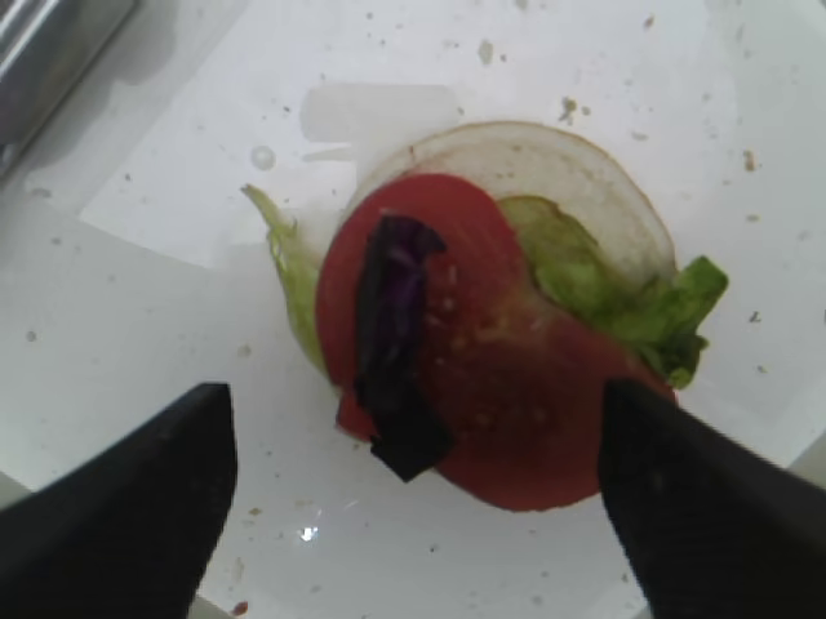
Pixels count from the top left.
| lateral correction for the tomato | right |
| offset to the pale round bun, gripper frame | 4 centimetres to the right, 4 centimetres up, 4 centimetres forward |
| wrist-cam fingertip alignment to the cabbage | 0 centimetres to the left, 1 centimetre up |
